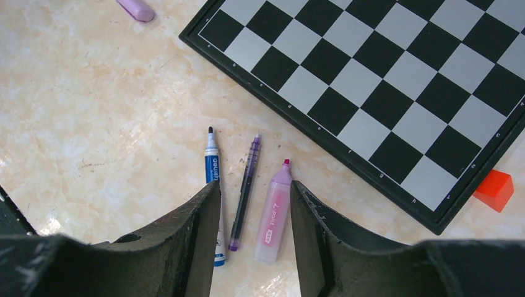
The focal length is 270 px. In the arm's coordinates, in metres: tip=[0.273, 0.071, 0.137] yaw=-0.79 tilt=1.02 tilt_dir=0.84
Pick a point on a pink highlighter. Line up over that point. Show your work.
Pink highlighter: at (278, 195)
Spot straight below the gripper: (269, 189)
Gap right in the picture: about 0.009 m
Gap up in the picture: about -0.006 m
Picture right, in the arm's axes = (cos(yaw), sin(yaw)) = (cos(-0.79), sin(-0.79)) = (0.704, -0.710)
Picture up, in the arm's axes = (-sin(yaw), cos(yaw)) = (0.710, 0.704)
Move = gap right * picture right + gap up * picture up = 0.009 * (0.704, -0.710) + (-0.006) * (0.710, 0.704) = (0.002, -0.011) m
New position = tip + move = (0.273, 0.071) + (0.002, -0.011) = (0.275, 0.060) m
Distance to move = sqrt(0.002^2 + (-0.011)^2) = 0.011 m
Lined up before moving (within 0.02 m)? 0.011 < 0.02, so yes
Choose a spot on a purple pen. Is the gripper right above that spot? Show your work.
Purple pen: at (255, 145)
Spot straight below the gripper: (269, 189)
Gap right in the picture: about -0.014 m
Gap up in the picture: about 0.044 m
Picture right, in the arm's axes = (cos(yaw), sin(yaw)) = (cos(-0.79), sin(-0.79)) = (0.704, -0.710)
Picture up, in the arm's axes = (-sin(yaw), cos(yaw)) = (0.710, 0.704)
Move = gap right * picture right + gap up * picture up = -0.014 * (0.704, -0.710) + 0.044 * (0.710, 0.704) = (0.021, 0.041) m
New position = tip + move = (0.273, 0.071) + (0.021, 0.041) = (0.294, 0.112) m
Distance to move = sqrt(0.021^2 + 0.041^2) = 0.046 m
Lined up (within 0.02 m)? 0.046 >= 0.02, so no
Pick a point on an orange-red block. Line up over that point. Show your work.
Orange-red block: at (494, 191)
Spot straight below the gripper: (269, 189)
Gap right in the picture: about 0.198 m
Gap up in the picture: about -0.002 m
Picture right, in the arm's axes = (cos(yaw), sin(yaw)) = (cos(-0.79), sin(-0.79)) = (0.704, -0.710)
Picture up, in the arm's axes = (-sin(yaw), cos(yaw)) = (0.710, 0.704)
Move = gap right * picture right + gap up * picture up = 0.198 * (0.704, -0.710) + (-0.002) * (0.710, 0.704) = (0.138, -0.142) m
New position = tip + move = (0.273, 0.071) + (0.138, -0.142) = (0.411, -0.071) m
Distance to move = sqrt(0.138^2 + (-0.142)^2) = 0.198 m
Lined up before moving (within 0.02 m)? 0.198 >= 0.02, so no
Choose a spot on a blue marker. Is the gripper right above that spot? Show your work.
Blue marker: at (212, 151)
Spot straight below the gripper: (269, 189)
Gap right in the picture: about -0.057 m
Gap up in the picture: about 0.037 m
Picture right, in the arm's axes = (cos(yaw), sin(yaw)) = (cos(-0.79), sin(-0.79)) = (0.704, -0.710)
Picture up, in the arm's axes = (-sin(yaw), cos(yaw)) = (0.710, 0.704)
Move = gap right * picture right + gap up * picture up = -0.057 * (0.704, -0.710) + 0.037 * (0.710, 0.704) = (-0.014, 0.067) m
New position = tip + move = (0.273, 0.071) + (-0.014, 0.067) = (0.259, 0.138) m
Distance to move = sqrt((-0.014)^2 + 0.067^2) = 0.068 m
Lined up (within 0.02 m)? 0.068 >= 0.02, so no
